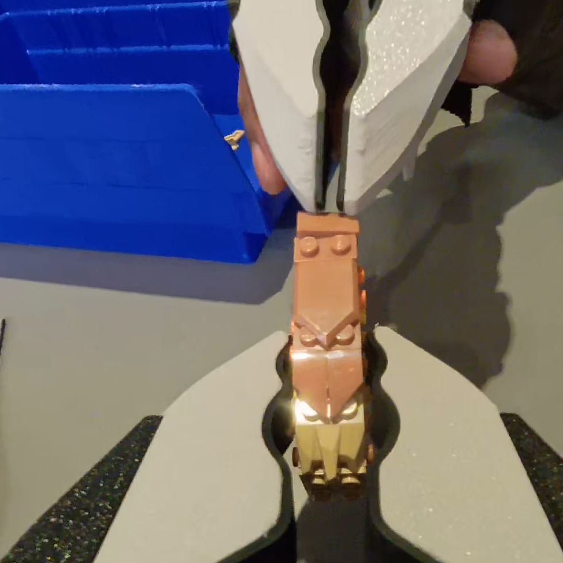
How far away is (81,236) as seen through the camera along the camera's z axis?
31.7 centimetres

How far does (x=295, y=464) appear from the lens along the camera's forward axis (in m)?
0.11

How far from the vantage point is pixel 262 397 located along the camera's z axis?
97mm

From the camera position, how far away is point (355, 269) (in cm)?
11.6

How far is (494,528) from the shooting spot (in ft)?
0.20

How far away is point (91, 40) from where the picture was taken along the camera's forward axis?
448mm
